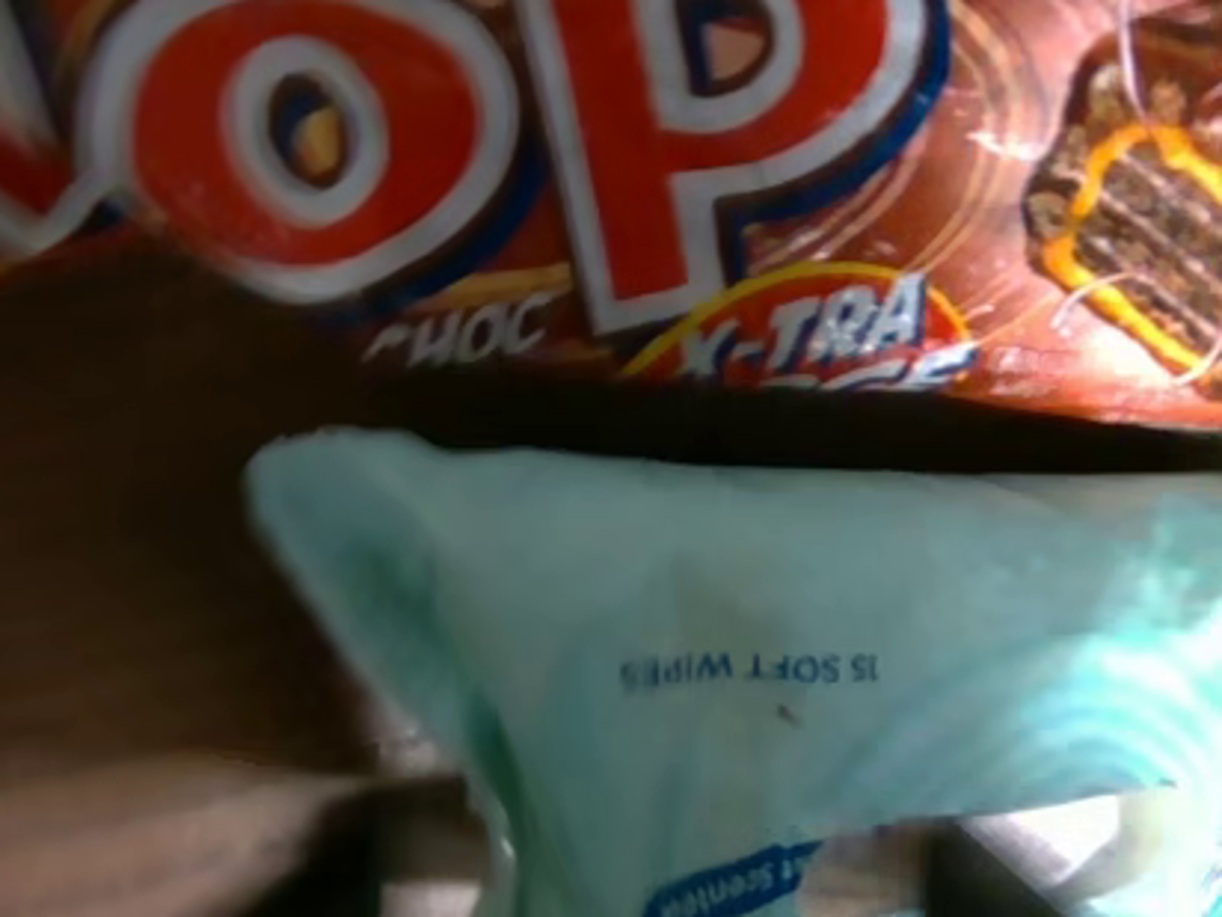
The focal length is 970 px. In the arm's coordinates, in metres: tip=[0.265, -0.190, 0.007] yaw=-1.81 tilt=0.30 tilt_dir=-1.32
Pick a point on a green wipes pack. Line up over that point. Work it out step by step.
Green wipes pack: pixel (737, 666)
Going straight down, the gripper lands at: (638, 846)
Gap right in the image: about 0.004 m
Gap up in the image: about 0.028 m
Image right, in the arm's axes = (cos(yaw), sin(yaw)) = (cos(-1.81), sin(-1.81)) = (-0.237, -0.972)
Image up, in the arm's axes = (-sin(yaw), cos(yaw)) = (0.972, -0.237)
Move = gap right * image right + gap up * image up = 0.004 * (-0.237, -0.972) + 0.028 * (0.972, -0.237) = (0.026, -0.011) m
New position = tip + move = (0.265, -0.190) + (0.026, -0.011) = (0.291, -0.201) m
Distance to move = sqrt(0.026^2 + (-0.011)^2) = 0.028 m
Lined up before moving (within 0.02 m)? 0.028 >= 0.02, so no
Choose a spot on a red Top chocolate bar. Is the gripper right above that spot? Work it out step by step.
Red Top chocolate bar: pixel (1045, 191)
Going straight down, the gripper lands at: (638, 846)
Gap right in the image: about 0.034 m
Gap up in the image: about 0.062 m
Image right, in the arm's axes = (cos(yaw), sin(yaw)) = (cos(-1.81), sin(-1.81)) = (-0.237, -0.972)
Image up, in the arm's axes = (-sin(yaw), cos(yaw)) = (0.972, -0.237)
Move = gap right * image right + gap up * image up = 0.034 * (-0.237, -0.972) + 0.062 * (0.972, -0.237) = (0.052, -0.048) m
New position = tip + move = (0.265, -0.190) + (0.052, -0.048) = (0.317, -0.238) m
Distance to move = sqrt(0.052^2 + (-0.048)^2) = 0.071 m
Lined up (within 0.02 m)? 0.071 >= 0.02, so no
